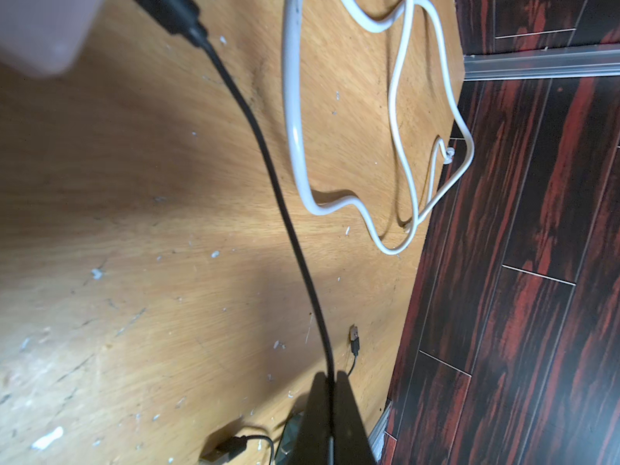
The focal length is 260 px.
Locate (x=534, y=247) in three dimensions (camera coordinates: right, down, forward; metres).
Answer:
(0.414, 0.025, 0.455)

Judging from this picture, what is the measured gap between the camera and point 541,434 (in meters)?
0.447

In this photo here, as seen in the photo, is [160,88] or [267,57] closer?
[160,88]

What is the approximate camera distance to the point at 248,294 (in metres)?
0.160

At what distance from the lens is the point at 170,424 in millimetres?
137

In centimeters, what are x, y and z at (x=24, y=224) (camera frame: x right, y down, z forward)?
(-8.3, -0.2, 8.1)

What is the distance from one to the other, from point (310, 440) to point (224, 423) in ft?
0.439

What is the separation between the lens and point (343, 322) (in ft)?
0.943

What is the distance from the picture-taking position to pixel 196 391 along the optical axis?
0.478ft

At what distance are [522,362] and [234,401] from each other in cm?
55.1

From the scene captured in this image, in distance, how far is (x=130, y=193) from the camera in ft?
0.329

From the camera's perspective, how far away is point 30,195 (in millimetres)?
81

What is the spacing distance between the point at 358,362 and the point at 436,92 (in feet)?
1.241

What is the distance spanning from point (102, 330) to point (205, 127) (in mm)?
85

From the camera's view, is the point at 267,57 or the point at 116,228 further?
the point at 267,57

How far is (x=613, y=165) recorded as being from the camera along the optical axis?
15.65 inches

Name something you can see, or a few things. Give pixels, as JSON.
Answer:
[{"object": "black cable", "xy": [278, 193]}]

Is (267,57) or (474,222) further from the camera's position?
(474,222)
